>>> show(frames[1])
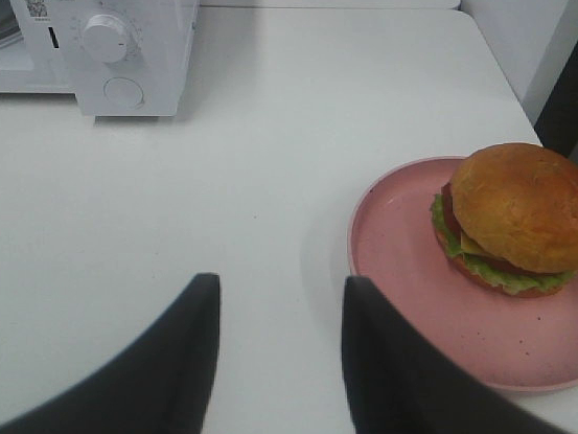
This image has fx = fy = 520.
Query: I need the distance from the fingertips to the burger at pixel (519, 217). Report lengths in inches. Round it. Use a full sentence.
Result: The Euclidean distance from the gripper fingertips to the burger at pixel (519, 217) is 10 inches.
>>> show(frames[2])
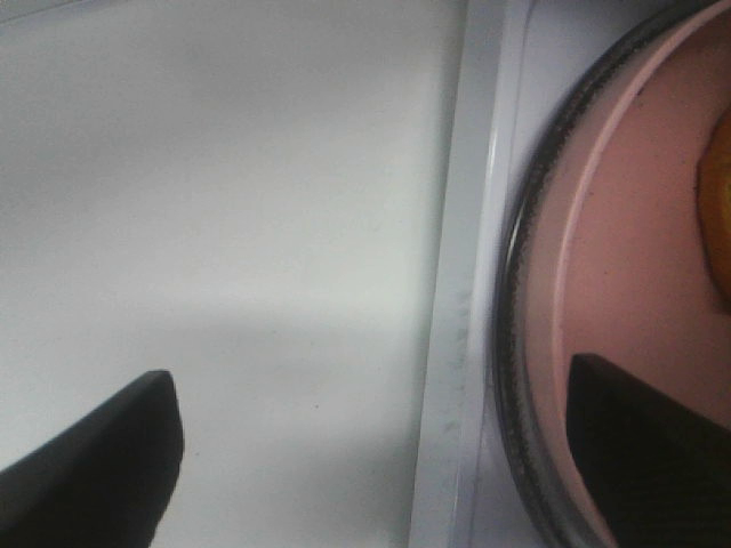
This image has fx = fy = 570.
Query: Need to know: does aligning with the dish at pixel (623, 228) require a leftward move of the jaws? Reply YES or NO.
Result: NO
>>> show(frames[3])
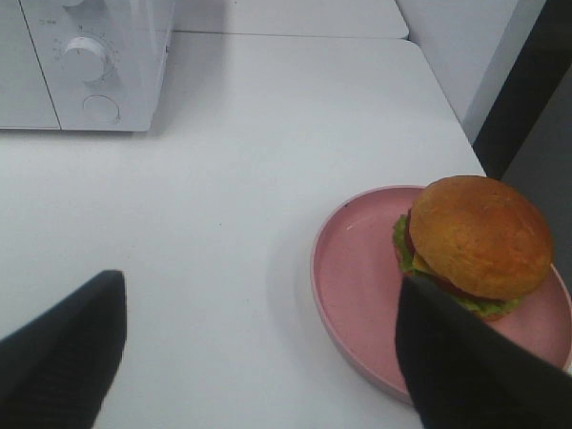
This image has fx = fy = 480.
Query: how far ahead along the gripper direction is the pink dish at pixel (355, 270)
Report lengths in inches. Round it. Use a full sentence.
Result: The pink dish at pixel (355, 270) lies ahead of the gripper tips, along the gripper axis, by 10 inches.
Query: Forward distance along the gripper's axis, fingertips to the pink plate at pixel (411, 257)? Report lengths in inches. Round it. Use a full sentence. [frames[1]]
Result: Looking down the gripper's axis, the fingertips are behind the pink plate at pixel (411, 257) by 10 inches.
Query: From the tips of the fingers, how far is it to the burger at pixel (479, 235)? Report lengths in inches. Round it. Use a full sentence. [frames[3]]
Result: The distance separating the burger at pixel (479, 235) from the fingertips is 10 inches.
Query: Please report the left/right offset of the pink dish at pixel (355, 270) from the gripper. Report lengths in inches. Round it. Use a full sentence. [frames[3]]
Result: Centering the tool tip on the pink dish at pixel (355, 270) calls for a sideways translation of 3 inches to the right.
